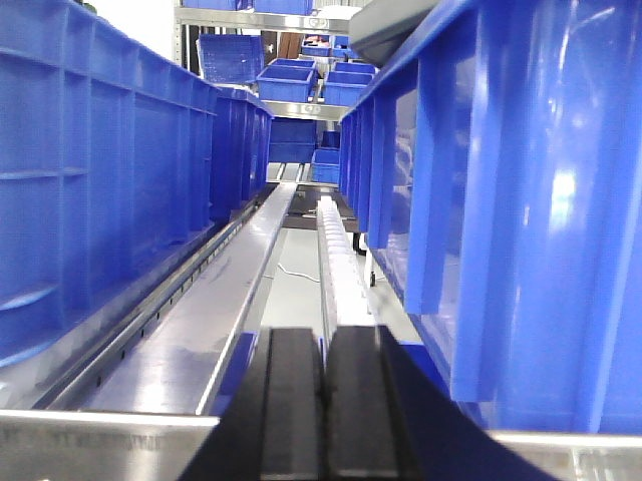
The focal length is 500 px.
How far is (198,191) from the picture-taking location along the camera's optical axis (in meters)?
0.506

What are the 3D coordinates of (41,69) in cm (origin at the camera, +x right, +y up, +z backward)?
(-12.2, 6.8, -21.8)

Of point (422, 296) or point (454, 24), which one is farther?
point (422, 296)

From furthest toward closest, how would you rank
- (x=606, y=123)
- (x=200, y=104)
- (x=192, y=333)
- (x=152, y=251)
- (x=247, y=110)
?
(x=247, y=110) → (x=200, y=104) → (x=152, y=251) → (x=192, y=333) → (x=606, y=123)

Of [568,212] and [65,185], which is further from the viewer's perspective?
[65,185]

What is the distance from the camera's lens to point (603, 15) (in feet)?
0.486

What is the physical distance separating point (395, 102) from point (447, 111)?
0.509 feet

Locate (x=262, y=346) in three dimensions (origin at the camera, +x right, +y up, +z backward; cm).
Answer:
(-1.2, -2.5, -10.2)

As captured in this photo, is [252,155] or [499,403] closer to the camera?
[499,403]

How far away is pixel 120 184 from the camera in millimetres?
307

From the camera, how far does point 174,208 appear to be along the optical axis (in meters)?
0.438

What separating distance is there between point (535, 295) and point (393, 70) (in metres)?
0.216

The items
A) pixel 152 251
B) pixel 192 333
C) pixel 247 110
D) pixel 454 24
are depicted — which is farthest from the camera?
pixel 247 110

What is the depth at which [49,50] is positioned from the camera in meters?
0.220

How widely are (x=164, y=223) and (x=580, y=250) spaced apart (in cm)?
32.9

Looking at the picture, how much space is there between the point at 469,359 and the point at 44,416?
0.169 meters

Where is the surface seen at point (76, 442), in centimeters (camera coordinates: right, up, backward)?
(-9.3, -8.3, -19.1)

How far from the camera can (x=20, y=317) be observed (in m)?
0.224

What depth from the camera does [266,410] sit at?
81mm

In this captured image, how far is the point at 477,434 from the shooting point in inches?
2.78

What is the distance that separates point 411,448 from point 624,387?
0.153 m

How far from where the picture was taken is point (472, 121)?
18.5 centimetres

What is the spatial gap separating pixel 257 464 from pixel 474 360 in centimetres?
15.6
